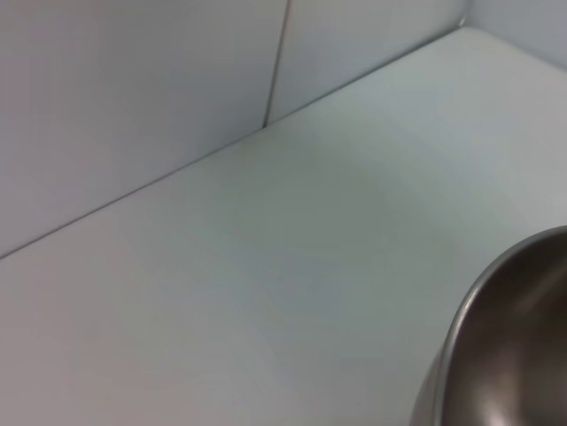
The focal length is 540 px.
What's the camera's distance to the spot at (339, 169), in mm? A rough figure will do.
around 477 millimetres
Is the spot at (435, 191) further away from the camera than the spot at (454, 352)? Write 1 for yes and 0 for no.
1
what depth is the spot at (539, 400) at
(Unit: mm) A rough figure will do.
around 295 millimetres
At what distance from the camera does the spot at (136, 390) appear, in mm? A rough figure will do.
around 301 millimetres
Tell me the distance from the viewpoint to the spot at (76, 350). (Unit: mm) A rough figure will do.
around 312 millimetres
